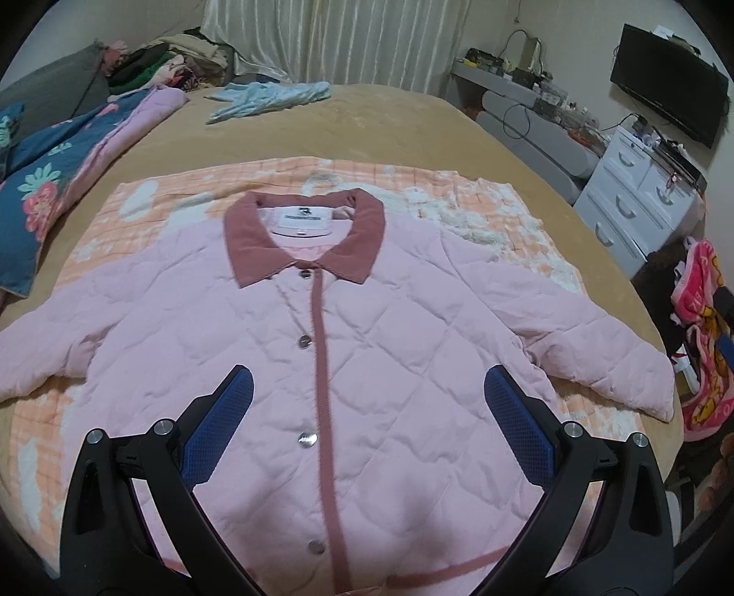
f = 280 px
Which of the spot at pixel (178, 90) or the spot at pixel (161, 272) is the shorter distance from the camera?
The spot at pixel (161, 272).
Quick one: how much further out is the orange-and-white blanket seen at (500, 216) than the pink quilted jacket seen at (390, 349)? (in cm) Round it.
23 cm.
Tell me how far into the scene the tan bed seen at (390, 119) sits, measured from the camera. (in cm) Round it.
85 cm.
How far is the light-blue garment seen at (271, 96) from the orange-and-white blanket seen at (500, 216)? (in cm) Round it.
87 cm.
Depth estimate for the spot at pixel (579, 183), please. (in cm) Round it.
112 cm.
